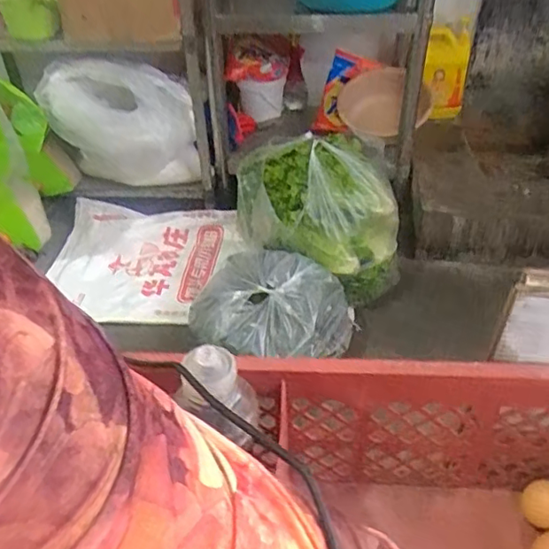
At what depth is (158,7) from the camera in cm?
137.3

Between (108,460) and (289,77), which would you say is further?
(289,77)

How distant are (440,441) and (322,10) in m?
1.169

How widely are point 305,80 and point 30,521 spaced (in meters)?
1.833

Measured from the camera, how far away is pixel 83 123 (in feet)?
5.204

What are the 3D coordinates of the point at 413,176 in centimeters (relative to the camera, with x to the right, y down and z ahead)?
(40.2, -28.2, 167.0)

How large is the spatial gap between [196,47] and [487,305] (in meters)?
1.046

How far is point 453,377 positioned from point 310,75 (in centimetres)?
156.4

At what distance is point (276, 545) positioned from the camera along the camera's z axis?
249mm

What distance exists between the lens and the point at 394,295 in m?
1.773

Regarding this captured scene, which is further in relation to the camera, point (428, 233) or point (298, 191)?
point (428, 233)

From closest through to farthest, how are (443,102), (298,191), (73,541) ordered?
(73,541)
(298,191)
(443,102)

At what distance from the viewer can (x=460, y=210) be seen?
162.5 cm

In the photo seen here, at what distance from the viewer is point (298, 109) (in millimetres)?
1983

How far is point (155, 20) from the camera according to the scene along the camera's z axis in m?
1.382

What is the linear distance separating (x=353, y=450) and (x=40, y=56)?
4.556ft

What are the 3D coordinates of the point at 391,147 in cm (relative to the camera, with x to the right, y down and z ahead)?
(37.4, -40.5, 184.9)

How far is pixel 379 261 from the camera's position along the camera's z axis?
143.4cm

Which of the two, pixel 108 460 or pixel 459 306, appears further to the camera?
pixel 459 306

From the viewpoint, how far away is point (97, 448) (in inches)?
8.02

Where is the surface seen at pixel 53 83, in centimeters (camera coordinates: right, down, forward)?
(-58.7, -50.7, 154.0)

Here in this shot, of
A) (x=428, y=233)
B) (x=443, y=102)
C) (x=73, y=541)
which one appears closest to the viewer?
(x=73, y=541)

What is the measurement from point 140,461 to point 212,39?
1.384m
